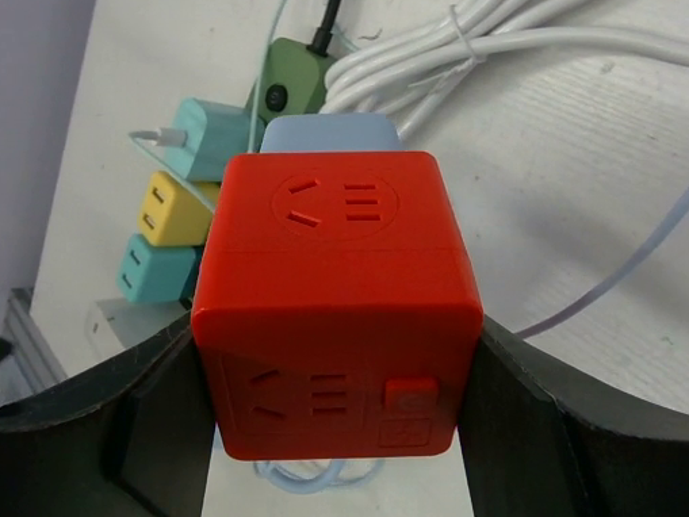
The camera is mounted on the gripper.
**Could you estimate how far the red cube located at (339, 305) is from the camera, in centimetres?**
approximately 10.4 cm

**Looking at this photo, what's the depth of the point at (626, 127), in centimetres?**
approximately 21.5 cm

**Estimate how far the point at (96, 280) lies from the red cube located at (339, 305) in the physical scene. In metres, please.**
approximately 0.464 m

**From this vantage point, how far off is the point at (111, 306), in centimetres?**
approximately 33.0 cm

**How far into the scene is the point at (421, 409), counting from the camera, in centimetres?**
approximately 12.2 cm

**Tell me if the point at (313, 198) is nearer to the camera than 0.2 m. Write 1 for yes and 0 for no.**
1

